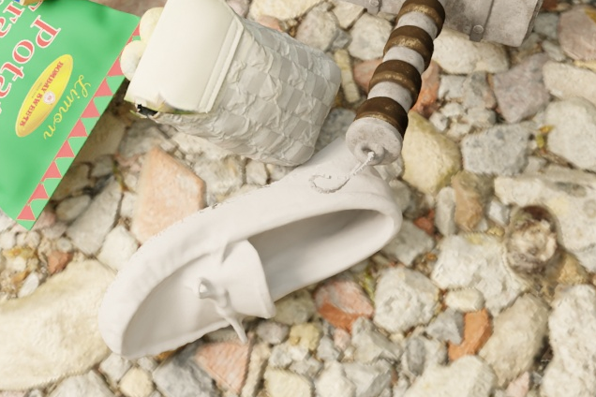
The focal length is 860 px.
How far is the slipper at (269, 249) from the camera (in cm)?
65.2
